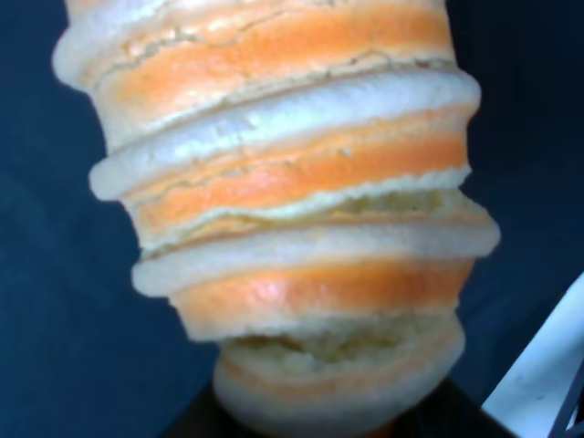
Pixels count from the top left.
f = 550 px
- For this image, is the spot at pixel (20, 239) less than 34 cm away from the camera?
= yes
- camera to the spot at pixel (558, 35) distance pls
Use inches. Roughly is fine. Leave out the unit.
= 10
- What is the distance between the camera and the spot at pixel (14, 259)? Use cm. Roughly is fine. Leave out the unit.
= 26
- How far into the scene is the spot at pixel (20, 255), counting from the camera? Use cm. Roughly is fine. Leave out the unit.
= 26
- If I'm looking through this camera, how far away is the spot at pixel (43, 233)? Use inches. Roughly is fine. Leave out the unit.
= 10
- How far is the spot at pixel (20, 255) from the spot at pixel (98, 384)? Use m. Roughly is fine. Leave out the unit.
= 0.07
